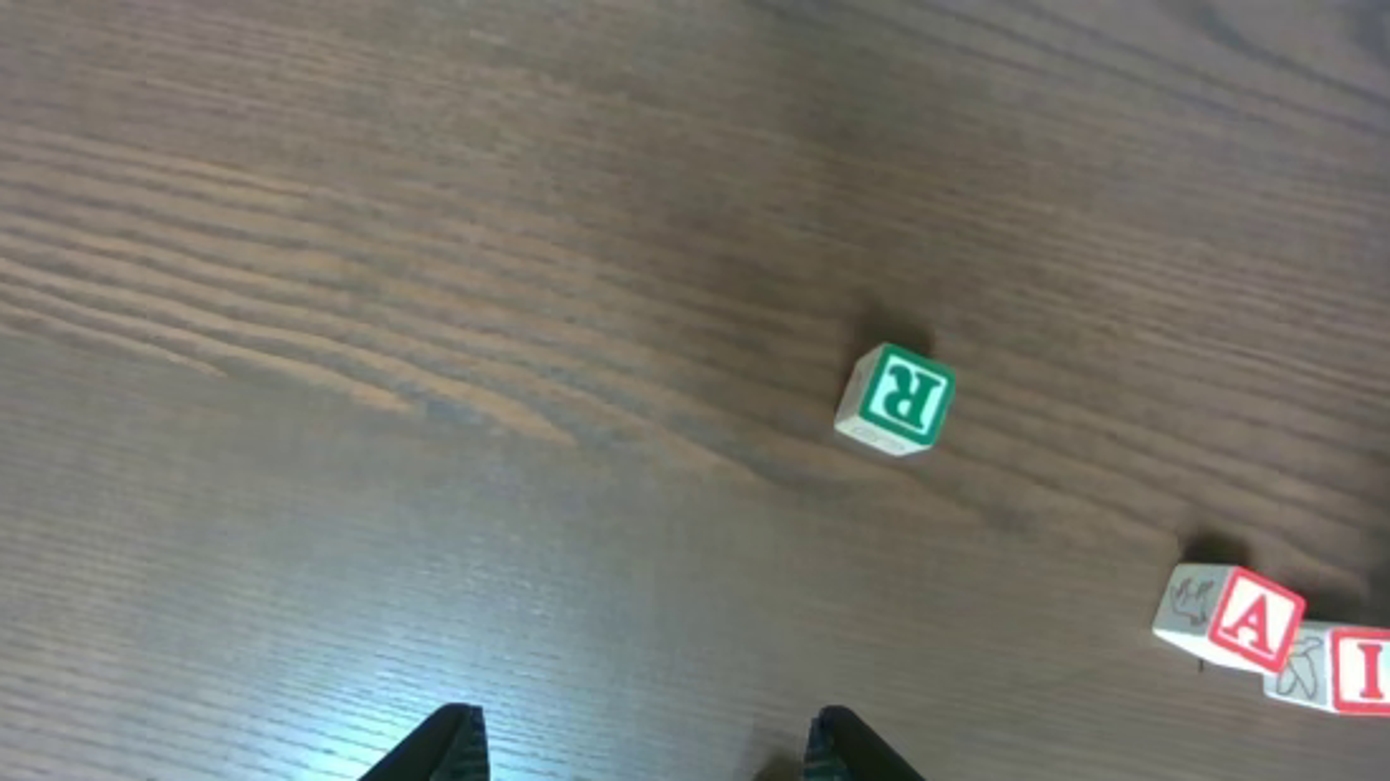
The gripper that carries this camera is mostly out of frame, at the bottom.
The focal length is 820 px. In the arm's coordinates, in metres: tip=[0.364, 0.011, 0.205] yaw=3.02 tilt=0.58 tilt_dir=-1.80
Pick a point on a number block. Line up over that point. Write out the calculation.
Number block: at (1343, 678)
Going straight down, the gripper lands at: (595, 617)
Offset right in the picture ≈ 0.265 m
Offset up in the picture ≈ -0.020 m
Picture right, in the arm's axes = (cos(yaw), sin(yaw)) = (cos(3.02), sin(3.02)) = (-0.993, 0.121)
Picture up, in the arm's axes = (-sin(yaw), cos(yaw)) = (-0.121, -0.993)
Move = offset right × picture right + offset up × picture up = 0.265 × (-0.993, 0.121) + (-0.020) × (-0.121, -0.993) = (-0.261, 0.052) m
Target = tip + move = (0.364, 0.011) + (-0.261, 0.052) = (0.103, 0.063) m
Distance to move = √((-0.261)² + 0.052²) = 0.266 m
Already lined up (within 0.02 m)? 0.266 ≥ 0.02, so no
